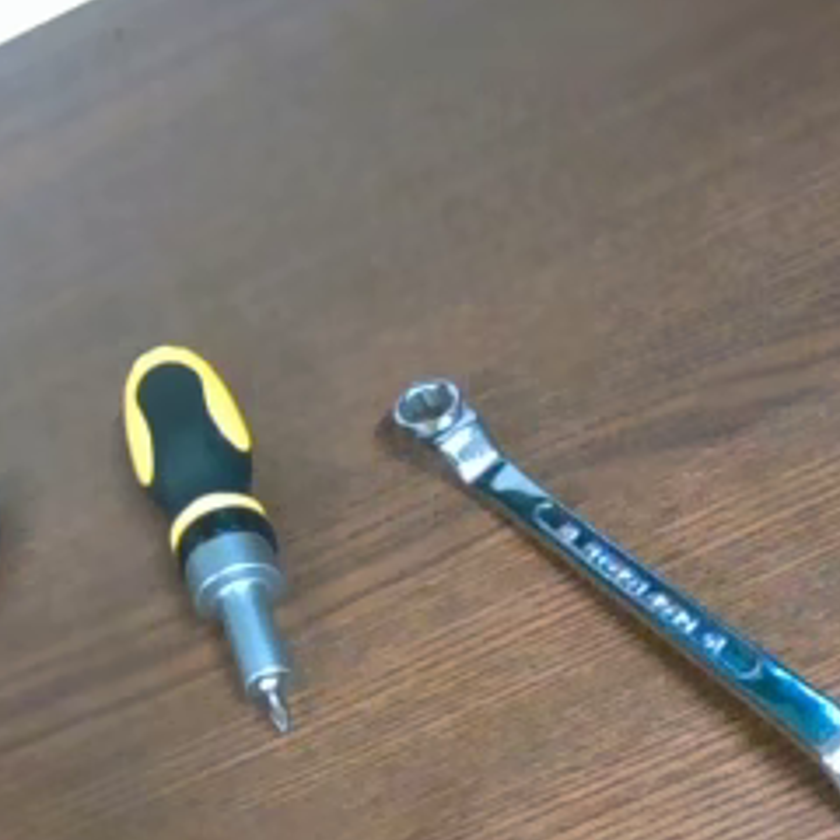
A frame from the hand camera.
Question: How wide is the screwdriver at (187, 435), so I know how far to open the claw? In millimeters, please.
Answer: Somewhere near 23 mm.

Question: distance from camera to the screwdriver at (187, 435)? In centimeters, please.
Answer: 29.0 cm.

